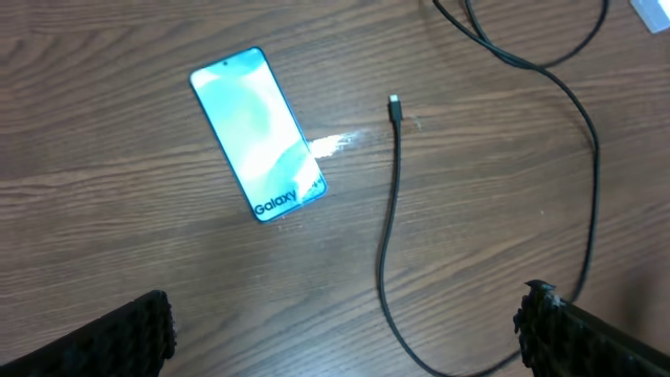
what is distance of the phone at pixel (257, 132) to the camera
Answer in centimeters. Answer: 32.3cm
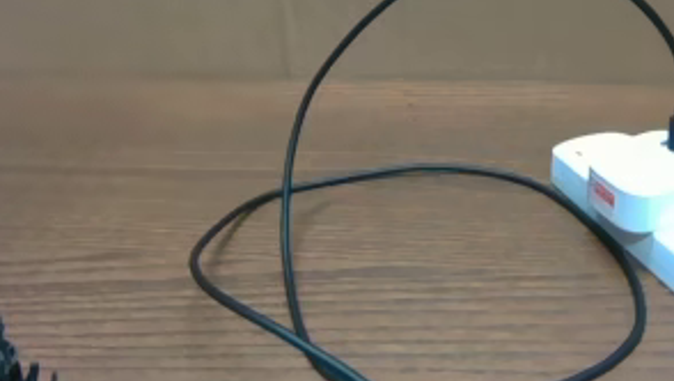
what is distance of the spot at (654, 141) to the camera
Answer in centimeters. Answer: 38.9cm
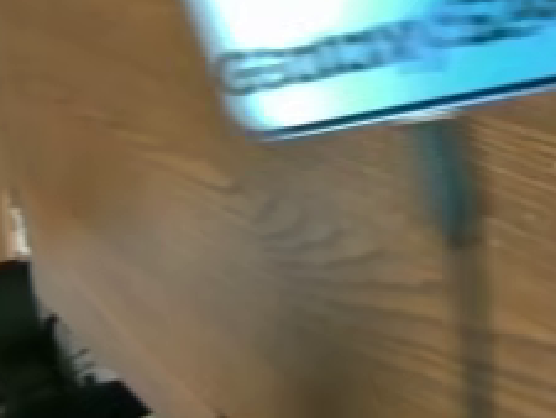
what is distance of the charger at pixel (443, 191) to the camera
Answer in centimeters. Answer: 34.2cm
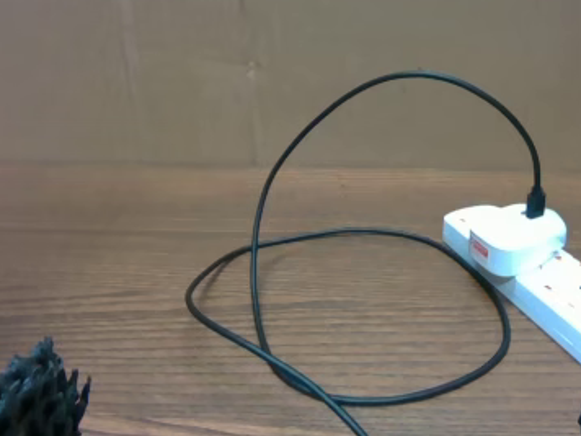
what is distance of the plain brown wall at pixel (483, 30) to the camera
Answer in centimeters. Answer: 52.8cm
